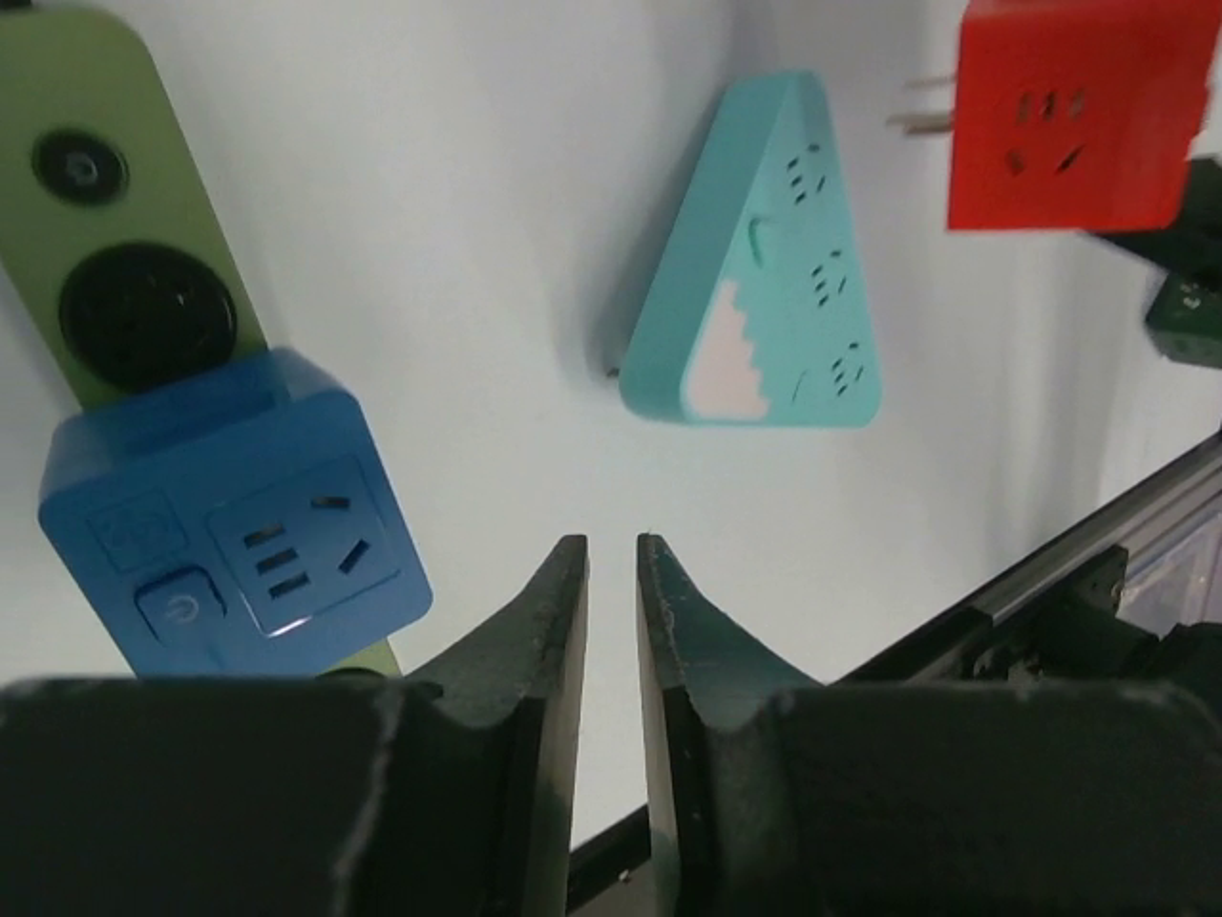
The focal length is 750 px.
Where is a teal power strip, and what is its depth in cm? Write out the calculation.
Pixel: (753, 335)
Edges: (749, 81), (749, 425)
Apparent size = 425 - 81 = 344 px
True size ≈ 12.5 cm
Distance = focal length · true size / apparent size = 750 · 12.5 / 344 = 27.3 cm
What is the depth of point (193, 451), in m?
0.14
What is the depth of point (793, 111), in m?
0.26
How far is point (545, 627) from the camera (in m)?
0.10
